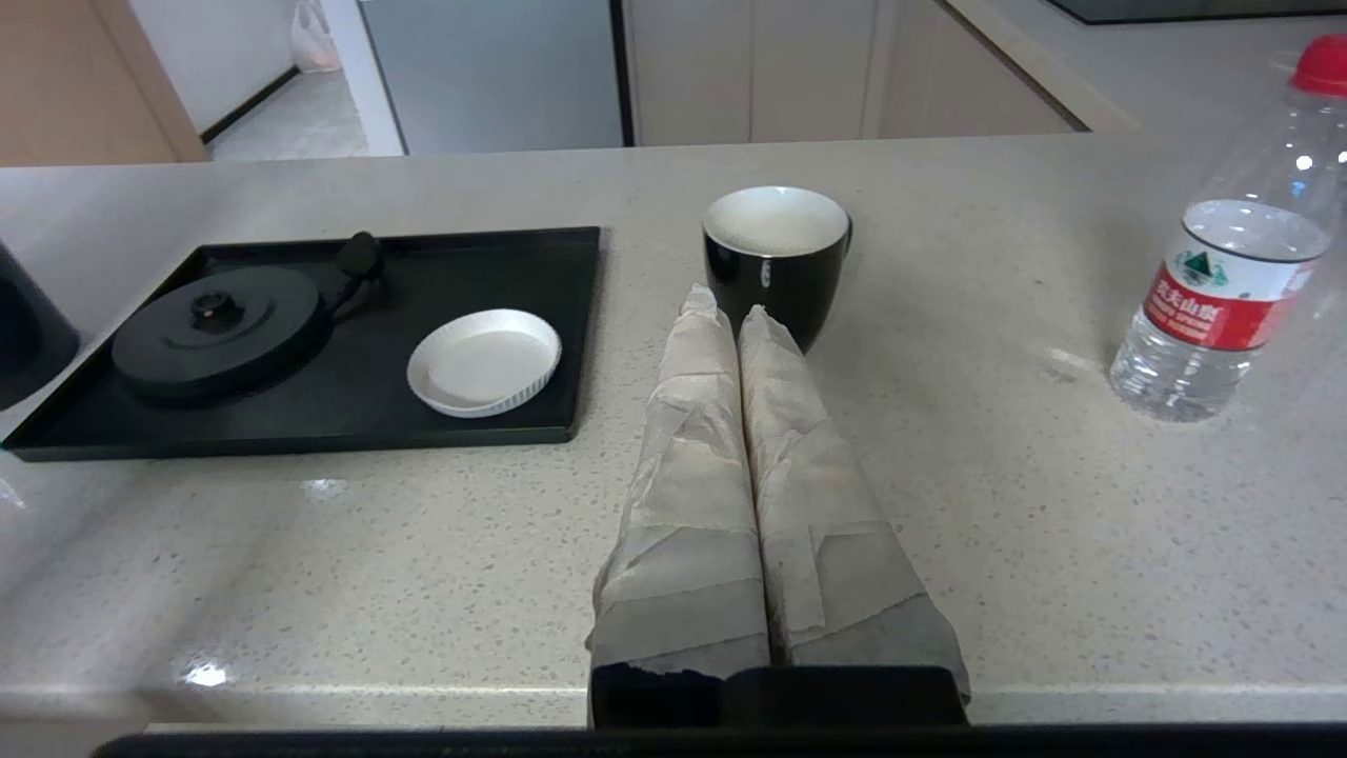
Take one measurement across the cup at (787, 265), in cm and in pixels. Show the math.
Physical span ≈ 8.2 cm
Endpoints: (704, 244), (839, 278)
Span in the image = sqrt((839 - 704)^2 + (278 - 244)^2) = 139 px
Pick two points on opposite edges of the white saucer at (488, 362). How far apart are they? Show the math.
Physical span ≈ 10.1 cm
Endpoints: (411, 388), (559, 339)
Span in the image = sqrt((559 - 411)^2 + (388 - 339)^2) = 156 px
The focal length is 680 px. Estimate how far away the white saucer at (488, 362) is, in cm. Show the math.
Distance = focal length * physical span / span in the image = 680 * 10.1 / 156 = 44.0 cm
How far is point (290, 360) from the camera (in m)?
0.479
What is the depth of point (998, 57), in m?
1.066
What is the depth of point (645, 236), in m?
0.590
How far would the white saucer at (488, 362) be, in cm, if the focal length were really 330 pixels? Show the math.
Distance = focal length * physical span / span in the image = 330 * 10.1 / 156 = 21.4 cm
